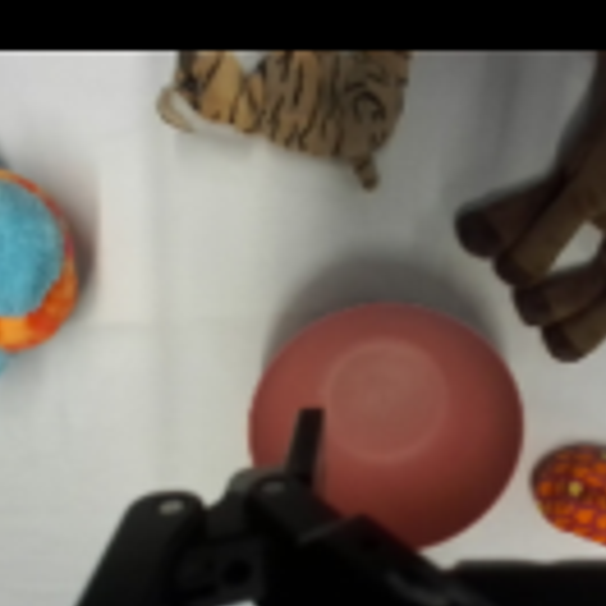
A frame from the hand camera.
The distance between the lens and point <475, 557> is 42.7 centimetres.
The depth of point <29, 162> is 39.9 centimetres.
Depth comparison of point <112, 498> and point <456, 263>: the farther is point <112, 498>.
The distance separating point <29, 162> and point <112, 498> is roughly 25.2 centimetres.
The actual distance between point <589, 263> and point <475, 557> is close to 25.2 centimetres.
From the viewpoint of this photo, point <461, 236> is 36.3 centimetres away.
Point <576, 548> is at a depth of 41.6 centimetres.
